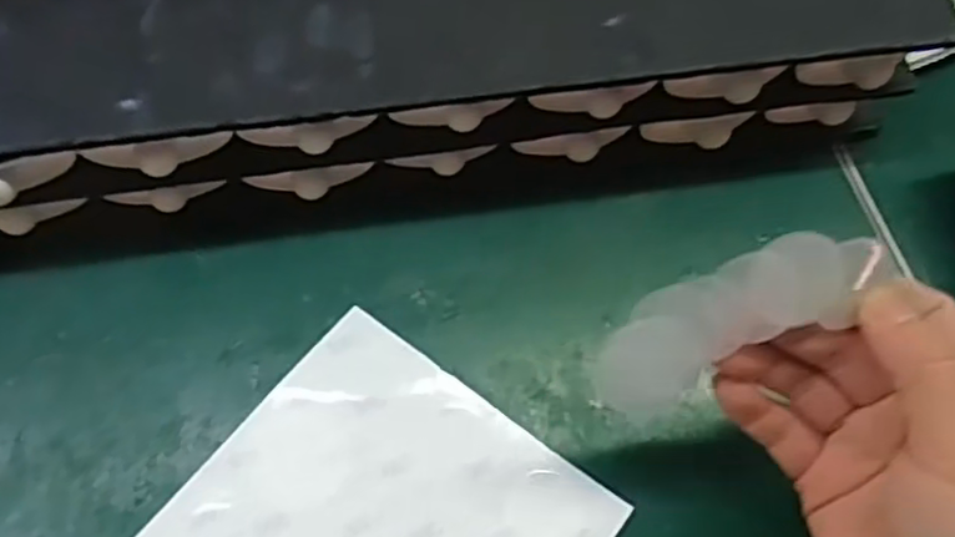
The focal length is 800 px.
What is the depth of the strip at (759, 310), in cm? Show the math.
Endpoints: (592, 386), (885, 246)
Physical size ≈ 10.3 cm
Apparent size = √((885 - 592)² + (386 - 246)²) = 325 px
Depth = focal length × physical size / apparent size = 800 × 10.3 / 325 = 25.4 cm
